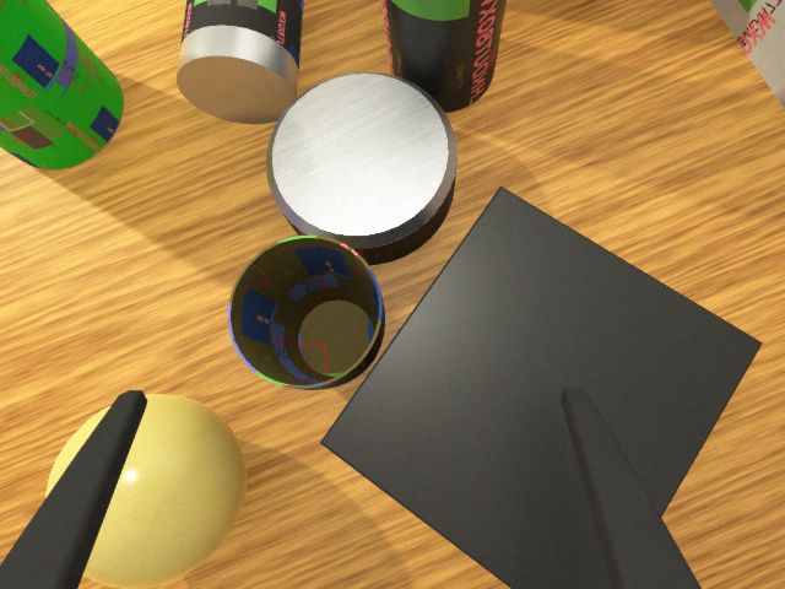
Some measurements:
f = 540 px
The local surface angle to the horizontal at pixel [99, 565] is 38 degrees.
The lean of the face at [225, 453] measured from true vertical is 14 degrees.
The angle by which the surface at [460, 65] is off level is 90 degrees.
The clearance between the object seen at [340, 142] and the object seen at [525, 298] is 2.3 centimetres.
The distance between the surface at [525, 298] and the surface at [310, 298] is 11.0 centimetres.
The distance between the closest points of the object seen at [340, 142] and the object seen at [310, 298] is 1.1 centimetres.
